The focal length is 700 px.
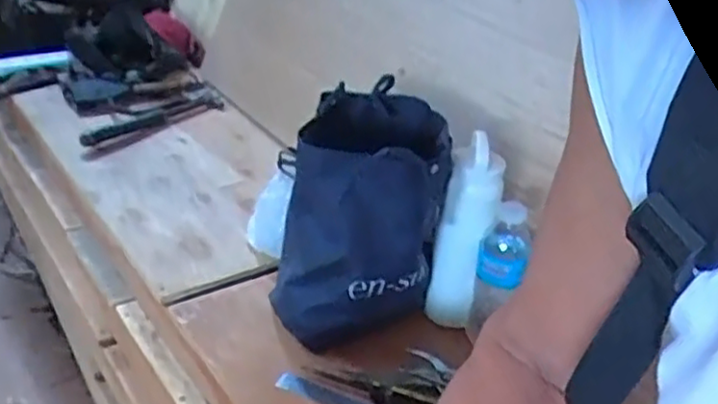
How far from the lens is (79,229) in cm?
105.4

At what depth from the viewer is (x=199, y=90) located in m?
1.366

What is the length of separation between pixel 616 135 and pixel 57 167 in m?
1.077

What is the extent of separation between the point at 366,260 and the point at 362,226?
1.52 inches

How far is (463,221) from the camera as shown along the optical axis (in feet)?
2.545

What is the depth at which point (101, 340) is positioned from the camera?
3.128ft

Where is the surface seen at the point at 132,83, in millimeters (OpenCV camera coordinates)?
(-415, -218, 1287)

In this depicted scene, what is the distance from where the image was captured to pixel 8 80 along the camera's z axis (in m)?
1.401

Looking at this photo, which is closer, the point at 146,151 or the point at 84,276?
the point at 84,276

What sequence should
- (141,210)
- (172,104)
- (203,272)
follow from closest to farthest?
(203,272)
(141,210)
(172,104)

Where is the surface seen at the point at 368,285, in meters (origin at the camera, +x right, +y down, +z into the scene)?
(0.010, 0.089, 0.749)

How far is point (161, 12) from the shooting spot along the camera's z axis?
1563mm

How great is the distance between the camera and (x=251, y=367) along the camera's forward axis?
74.9cm

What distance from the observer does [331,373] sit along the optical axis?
74.7 cm

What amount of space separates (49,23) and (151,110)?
2.987 feet

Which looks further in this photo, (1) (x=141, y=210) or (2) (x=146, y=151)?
(2) (x=146, y=151)

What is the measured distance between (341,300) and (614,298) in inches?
17.75

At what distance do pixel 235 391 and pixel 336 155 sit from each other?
268mm

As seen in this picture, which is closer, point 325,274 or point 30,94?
point 325,274

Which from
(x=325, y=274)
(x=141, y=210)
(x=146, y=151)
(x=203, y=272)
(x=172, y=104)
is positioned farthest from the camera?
(x=172, y=104)

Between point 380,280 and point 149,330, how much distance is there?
1.052 feet

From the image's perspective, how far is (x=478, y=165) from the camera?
29.78 inches

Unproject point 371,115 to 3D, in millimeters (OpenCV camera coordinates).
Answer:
(15, -100, 813)
